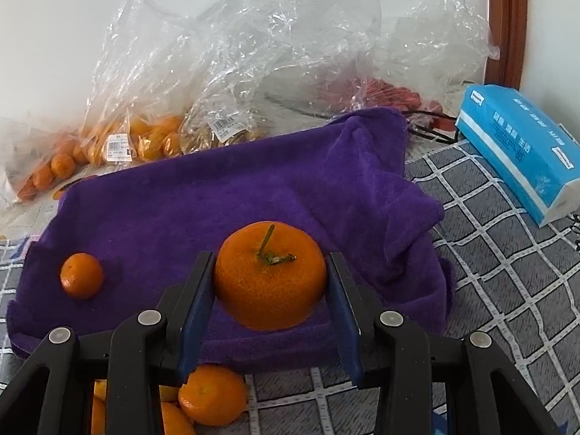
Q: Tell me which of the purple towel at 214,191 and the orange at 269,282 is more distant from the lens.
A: The purple towel is deeper.
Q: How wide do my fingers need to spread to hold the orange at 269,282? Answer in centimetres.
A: Looks like 4.0 cm.
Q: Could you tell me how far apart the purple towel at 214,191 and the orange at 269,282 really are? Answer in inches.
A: Approximately 8.6 in.
